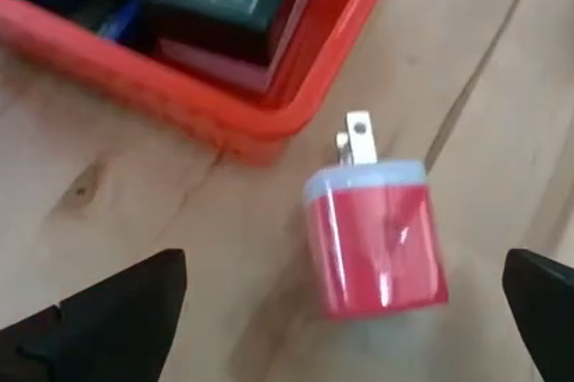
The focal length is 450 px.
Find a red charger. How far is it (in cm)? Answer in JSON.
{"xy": [367, 200], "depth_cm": 10.0}
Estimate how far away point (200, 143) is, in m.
0.134
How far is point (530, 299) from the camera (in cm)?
9.6
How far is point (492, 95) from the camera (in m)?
0.146
